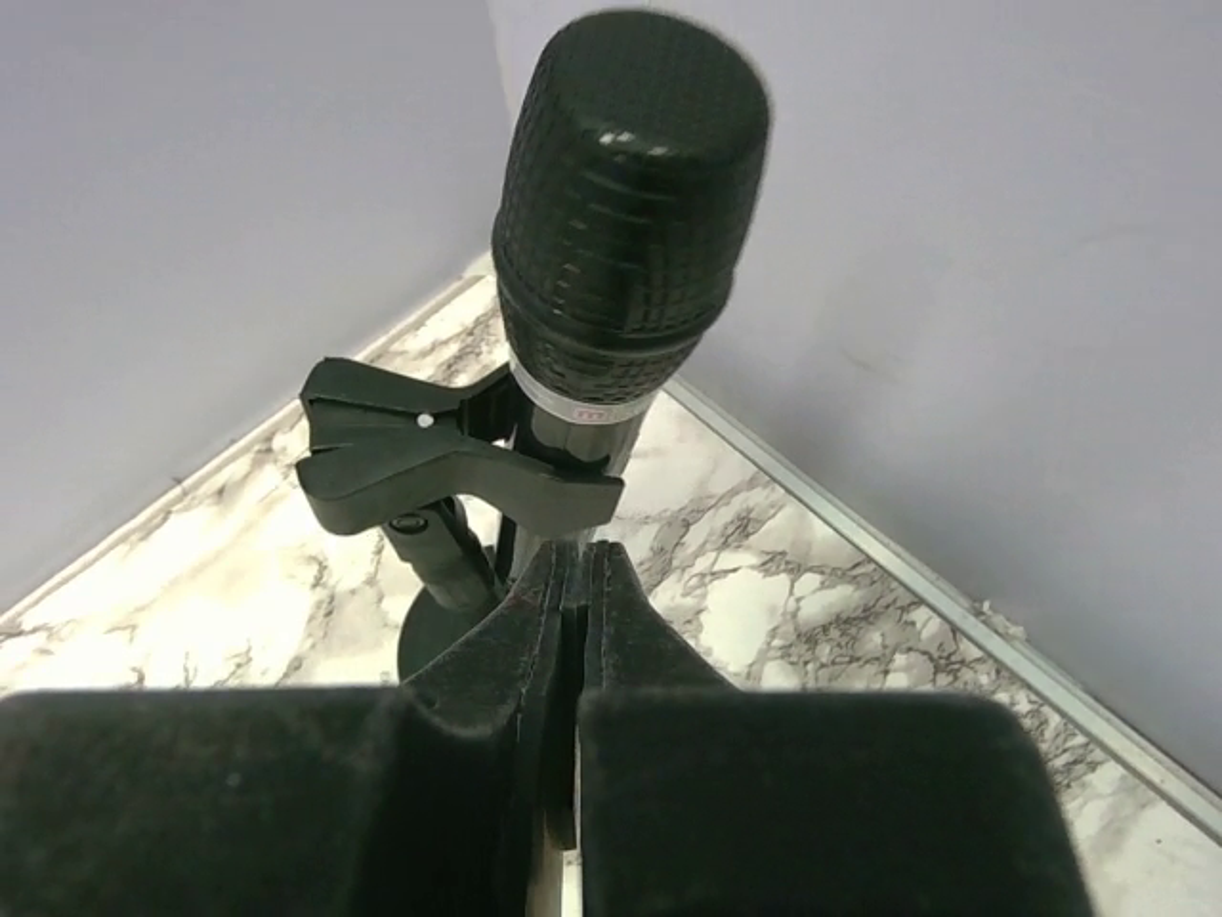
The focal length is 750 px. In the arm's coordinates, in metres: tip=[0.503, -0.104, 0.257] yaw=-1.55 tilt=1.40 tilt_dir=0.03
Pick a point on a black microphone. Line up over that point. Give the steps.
Black microphone: at (634, 170)
Where the gripper would land: (637, 758)
Error right in the image ≈ 0.014 m
Error up in the image ≈ 0.025 m
Image right, in the arm's axes = (cos(yaw), sin(yaw)) = (cos(-1.55), sin(-1.55)) = (0.021, -1.000)
Image up, in the arm's axes = (-sin(yaw), cos(yaw)) = (1.000, 0.021)
Move = error right × image right + error up × image up = 0.014 × (0.021, -1.000) + 0.025 × (1.000, 0.021) = (0.025, -0.013) m
Goal = tip + move = (0.503, -0.104) + (0.025, -0.013) = (0.528, -0.117) m
Distance to move = √(0.025² + (-0.013)²) = 0.028 m
Lined up before moving (within 0.02 m)? 0.028 ≥ 0.02, so no
